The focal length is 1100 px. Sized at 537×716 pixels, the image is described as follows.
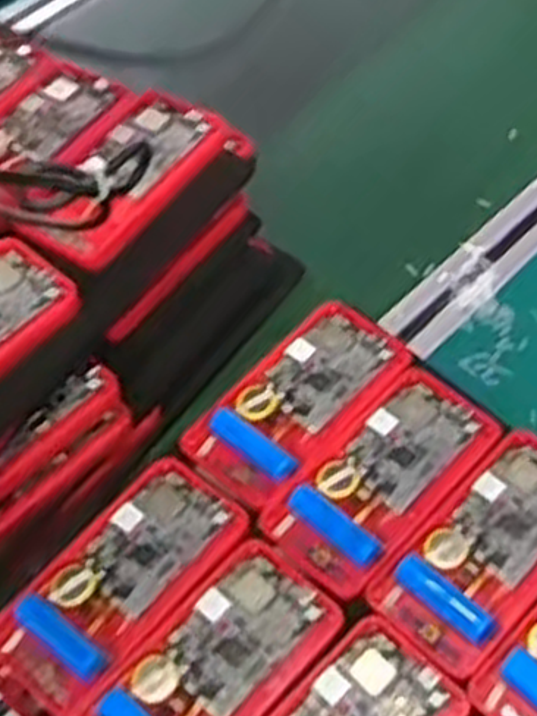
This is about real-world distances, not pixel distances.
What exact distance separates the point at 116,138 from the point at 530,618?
1.133 ft

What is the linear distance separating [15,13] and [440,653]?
66.1cm

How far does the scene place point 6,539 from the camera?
593 millimetres

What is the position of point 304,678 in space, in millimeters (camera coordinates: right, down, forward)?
(17, 142, 509)

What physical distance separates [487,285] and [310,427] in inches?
6.50

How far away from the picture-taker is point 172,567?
54.5 centimetres

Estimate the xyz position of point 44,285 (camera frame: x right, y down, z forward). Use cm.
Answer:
(-11.3, -3.8, 57.1)

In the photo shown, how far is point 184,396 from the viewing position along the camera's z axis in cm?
66.0

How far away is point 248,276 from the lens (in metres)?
0.671

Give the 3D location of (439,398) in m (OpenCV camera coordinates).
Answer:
(0.091, 0.021, 0.582)

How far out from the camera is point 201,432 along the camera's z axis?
22.94 inches

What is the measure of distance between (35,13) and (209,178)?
1.280ft

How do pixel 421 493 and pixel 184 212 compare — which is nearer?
pixel 421 493

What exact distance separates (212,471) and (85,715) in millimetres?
126

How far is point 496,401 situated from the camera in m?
0.628

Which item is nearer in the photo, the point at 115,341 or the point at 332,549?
the point at 332,549

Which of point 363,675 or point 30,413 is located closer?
point 363,675

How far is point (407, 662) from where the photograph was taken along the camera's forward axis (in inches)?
19.88

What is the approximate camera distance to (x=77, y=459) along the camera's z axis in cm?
61.0

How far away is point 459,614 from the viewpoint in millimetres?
511

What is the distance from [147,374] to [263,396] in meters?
0.082
